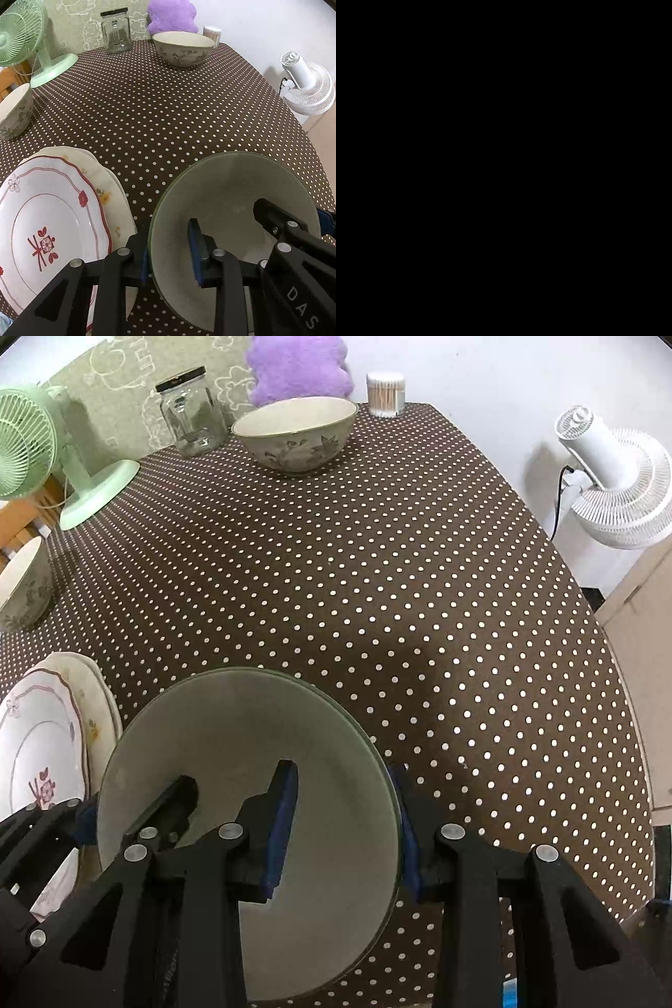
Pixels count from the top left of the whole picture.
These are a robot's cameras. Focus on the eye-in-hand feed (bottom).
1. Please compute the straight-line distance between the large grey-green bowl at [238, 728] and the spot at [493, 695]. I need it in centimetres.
14.4cm
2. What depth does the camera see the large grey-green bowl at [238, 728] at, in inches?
5.1in
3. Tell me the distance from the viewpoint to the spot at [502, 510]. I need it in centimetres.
24.7cm
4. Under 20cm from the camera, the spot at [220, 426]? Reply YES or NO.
NO
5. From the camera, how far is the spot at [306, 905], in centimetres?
10.4cm
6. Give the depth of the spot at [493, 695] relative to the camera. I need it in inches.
6.9in
